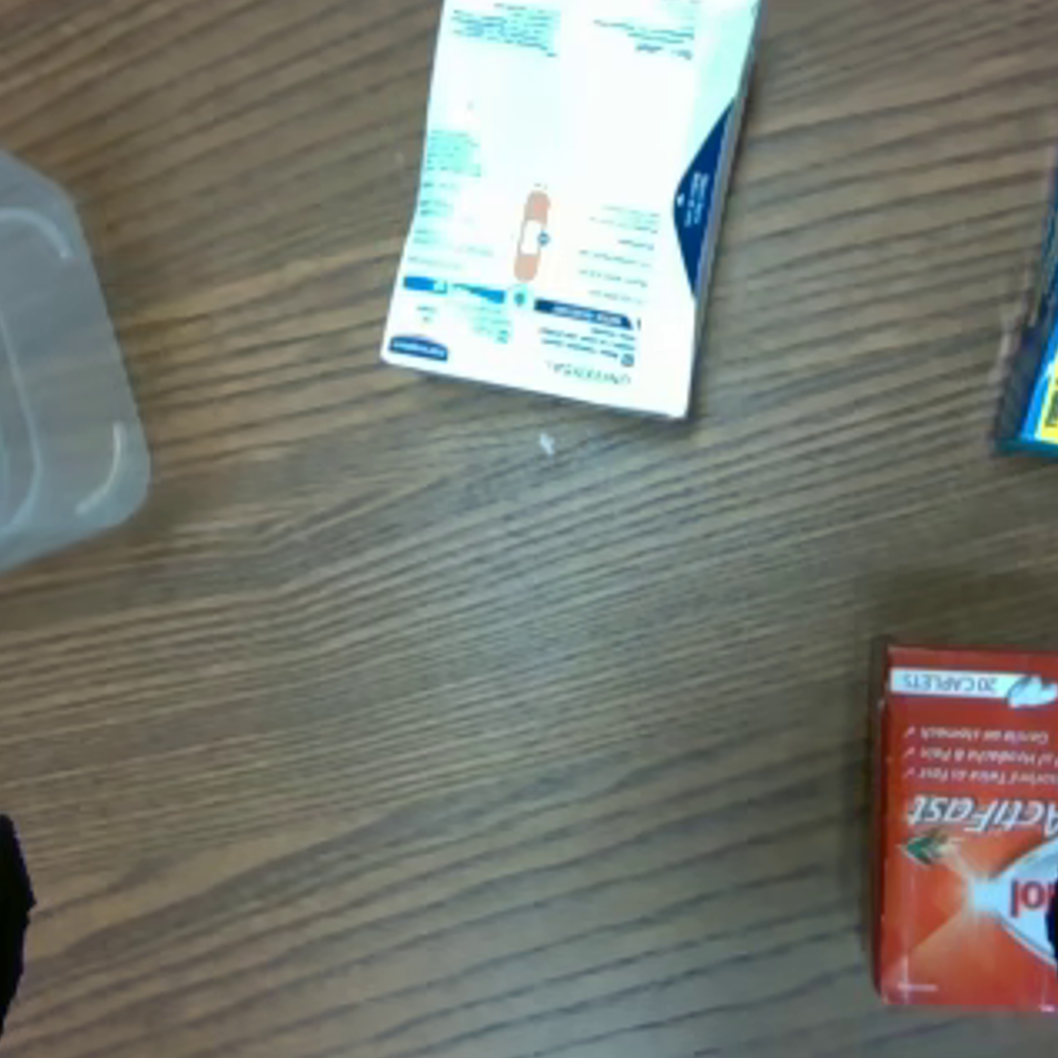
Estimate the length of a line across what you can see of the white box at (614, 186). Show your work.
True size ≈ 7.7 cm
Opposite edges: (426, 153), (719, 205)
Apparent size = √((719 - 426)² + (205 - 153)²) = 298 px
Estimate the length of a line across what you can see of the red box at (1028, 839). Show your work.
True size ≈ 8.5 cm
Opposite edges: (1024, 1009), (1034, 656)
Apparent size = √((1034 - 1024)² + (1009 - 656)²) = 353 px
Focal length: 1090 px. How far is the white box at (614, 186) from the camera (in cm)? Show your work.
Depth = focal length × true size / apparent size = 1090 × 7.7 / 298 = 28.2 cm
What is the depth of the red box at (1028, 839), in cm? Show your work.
Depth = focal length × true size / apparent size = 1090 × 8.5 / 353 = 26.2 cm
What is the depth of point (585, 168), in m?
0.277
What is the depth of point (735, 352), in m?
0.307
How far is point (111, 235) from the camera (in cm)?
33.8
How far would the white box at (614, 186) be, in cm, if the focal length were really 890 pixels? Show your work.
Depth = focal length × true size / apparent size = 890 × 7.7 / 298 = 23.0 cm
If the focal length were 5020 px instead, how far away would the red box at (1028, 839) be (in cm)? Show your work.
Depth = focal length × true size / apparent size = 5020 × 8.5 / 353 = 120.9 cm
